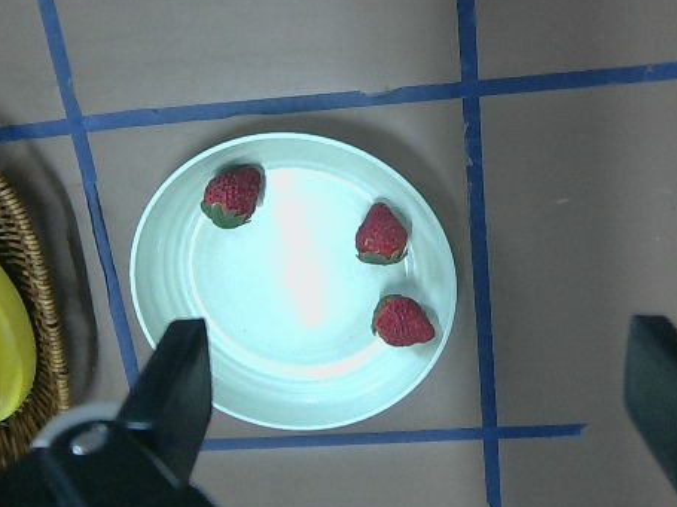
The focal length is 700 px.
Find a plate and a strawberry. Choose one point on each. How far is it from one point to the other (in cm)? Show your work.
Plate: pixel (280, 287), depth ≈ 43.8 cm
Strawberry: pixel (402, 324), depth ≈ 41.1 cm
Gap across the image ≈ 7.7 cm
Depth gap = 43.8 - 41.1 = 2.7 cm
Distance = sqrt(gap across the image^2 + depth gap^2) = sqrt(7.7^2 + 2.7^2) = 8.2 cm
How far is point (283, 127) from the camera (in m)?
0.414
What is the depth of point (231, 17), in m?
0.397
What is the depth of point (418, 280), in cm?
42.4
